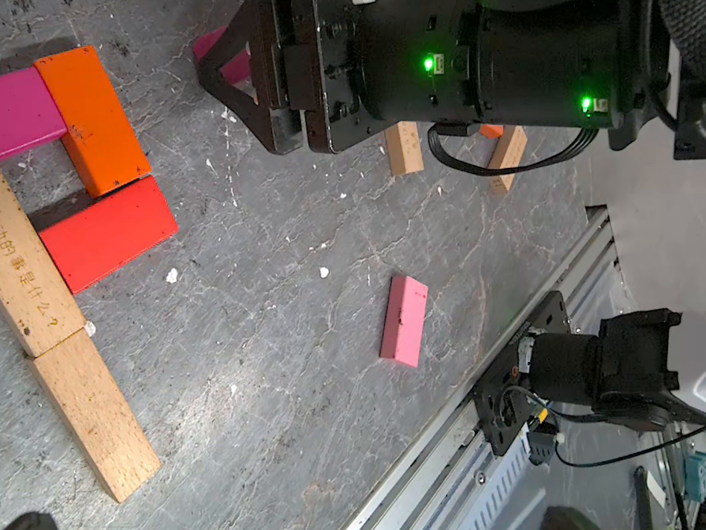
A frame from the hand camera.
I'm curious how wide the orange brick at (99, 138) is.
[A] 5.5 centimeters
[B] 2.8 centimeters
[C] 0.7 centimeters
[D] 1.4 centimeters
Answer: B
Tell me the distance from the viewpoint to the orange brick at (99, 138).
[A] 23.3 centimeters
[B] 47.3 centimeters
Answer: A
